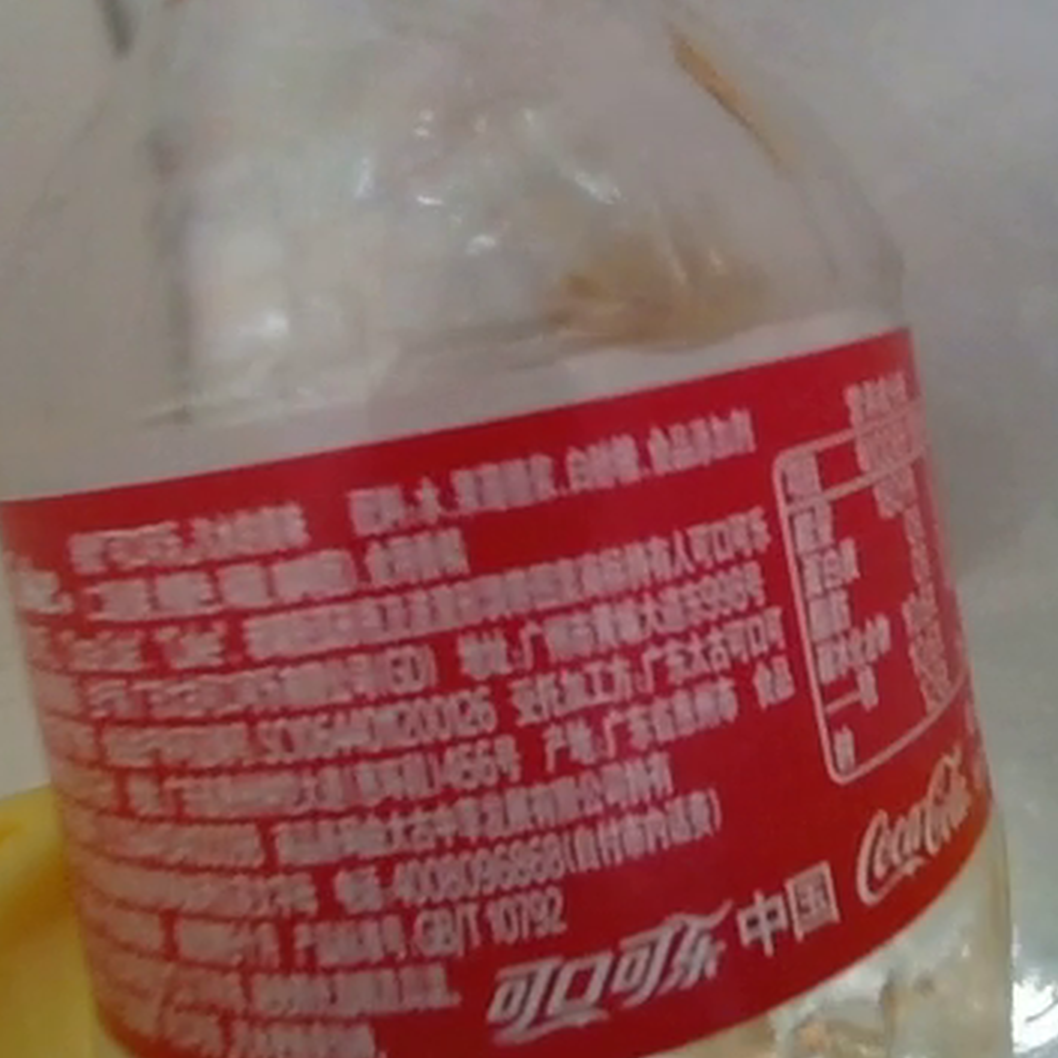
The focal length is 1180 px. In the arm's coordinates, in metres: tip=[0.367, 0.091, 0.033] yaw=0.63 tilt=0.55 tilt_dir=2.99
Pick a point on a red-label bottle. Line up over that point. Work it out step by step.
Red-label bottle: at (493, 654)
Going straight down, the gripper lands at: (643, 828)
Error right in the picture ≈ 0.005 m (measured in the arm's xy plane; from this camera angle, the point appears left of the landing spot)
Error up in the picture ≈ 0.024 m
Picture right, in the arm's axes = (cos(yaw), sin(yaw)) = (cos(0.63), sin(0.63)) = (0.808, 0.589)
Picture up, in the arm's axes = (-sin(yaw), cos(yaw)) = (-0.589, 0.808)
Move = error right × picture right + error up × picture up = 0.005 × (0.808, 0.589) + 0.024 × (-0.589, 0.808) = (-0.010, 0.022) m
Goal = tip + move = (0.367, 0.091) + (-0.010, 0.022) = (0.357, 0.113) m
Distance to move = √((-0.010)² + 0.022²) = 0.024 m
Already lined up (within 0.02 m)? 0.024 ≥ 0.02, so no
